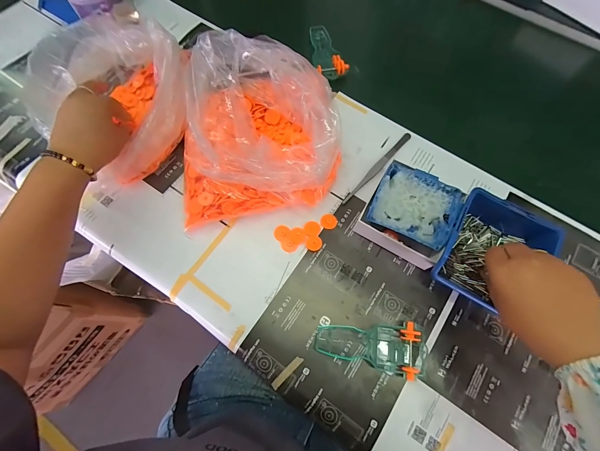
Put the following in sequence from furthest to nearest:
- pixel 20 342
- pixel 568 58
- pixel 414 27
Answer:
pixel 414 27
pixel 568 58
pixel 20 342

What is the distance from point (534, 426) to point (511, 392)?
0.125 feet

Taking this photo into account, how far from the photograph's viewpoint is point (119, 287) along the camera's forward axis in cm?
54.3

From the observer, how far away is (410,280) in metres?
0.37

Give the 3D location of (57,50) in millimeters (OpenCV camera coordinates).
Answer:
(-310, -224, 362)

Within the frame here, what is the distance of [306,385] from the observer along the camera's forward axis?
32.6 cm

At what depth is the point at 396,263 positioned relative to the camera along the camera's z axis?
1.225ft

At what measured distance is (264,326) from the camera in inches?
13.63

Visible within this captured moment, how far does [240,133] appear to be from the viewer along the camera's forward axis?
389mm

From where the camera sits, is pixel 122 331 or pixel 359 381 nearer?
pixel 359 381

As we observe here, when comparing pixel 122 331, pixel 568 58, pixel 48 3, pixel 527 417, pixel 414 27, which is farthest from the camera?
pixel 122 331

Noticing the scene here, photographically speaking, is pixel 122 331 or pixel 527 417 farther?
pixel 122 331

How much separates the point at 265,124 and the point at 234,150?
0.08 m

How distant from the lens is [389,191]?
0.38m

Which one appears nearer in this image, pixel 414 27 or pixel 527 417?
pixel 527 417

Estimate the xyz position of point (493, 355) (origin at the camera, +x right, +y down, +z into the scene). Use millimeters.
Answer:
(231, 155, 337)

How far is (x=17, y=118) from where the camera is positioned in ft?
1.41

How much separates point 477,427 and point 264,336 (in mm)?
257

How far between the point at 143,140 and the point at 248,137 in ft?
0.44

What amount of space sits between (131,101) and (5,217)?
0.797ft

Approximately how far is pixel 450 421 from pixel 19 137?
27.15 inches

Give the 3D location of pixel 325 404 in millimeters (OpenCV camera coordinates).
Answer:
(28, 202, 320)

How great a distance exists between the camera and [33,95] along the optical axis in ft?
1.15
